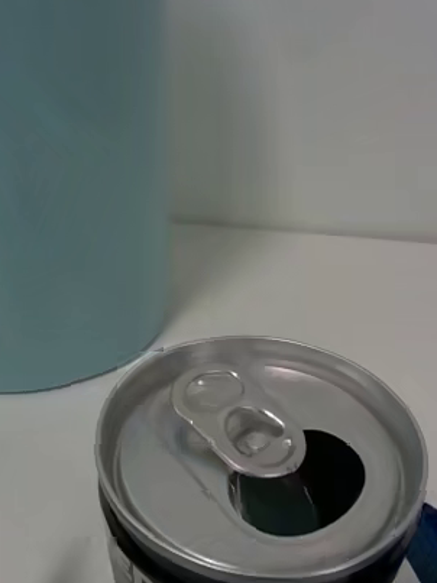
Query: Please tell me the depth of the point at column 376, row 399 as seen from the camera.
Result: 9.8 cm
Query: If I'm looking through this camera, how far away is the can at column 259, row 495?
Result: 8.3 cm
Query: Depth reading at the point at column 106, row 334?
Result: 25.8 cm
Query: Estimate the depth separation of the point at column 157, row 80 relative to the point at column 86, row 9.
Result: 4.4 cm
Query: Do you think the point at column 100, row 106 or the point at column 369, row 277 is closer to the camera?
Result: The point at column 100, row 106
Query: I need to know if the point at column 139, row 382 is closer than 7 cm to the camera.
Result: No
